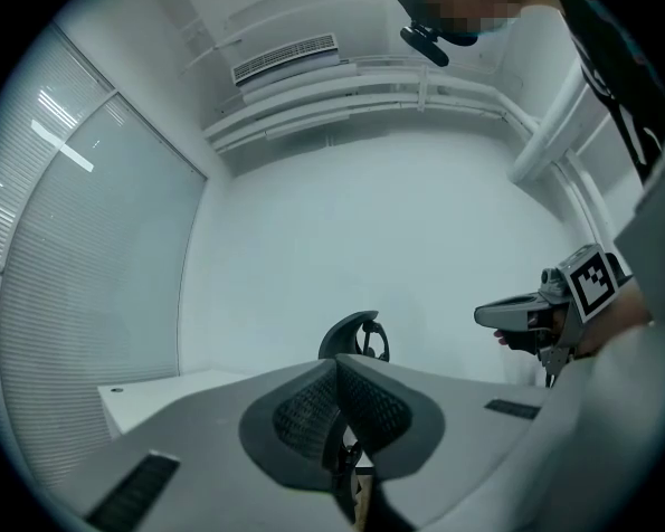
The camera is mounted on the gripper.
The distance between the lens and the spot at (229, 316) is 1.103 meters.
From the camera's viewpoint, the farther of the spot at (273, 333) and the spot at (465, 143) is the spot at (465, 143).
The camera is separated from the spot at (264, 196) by 1.399 meters.
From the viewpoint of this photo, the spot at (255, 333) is 1.023 meters away.
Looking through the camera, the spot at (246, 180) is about 1.550 meters away.
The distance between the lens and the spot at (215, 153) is 1.332 meters.
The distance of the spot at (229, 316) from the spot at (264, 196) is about 1.054 meters.
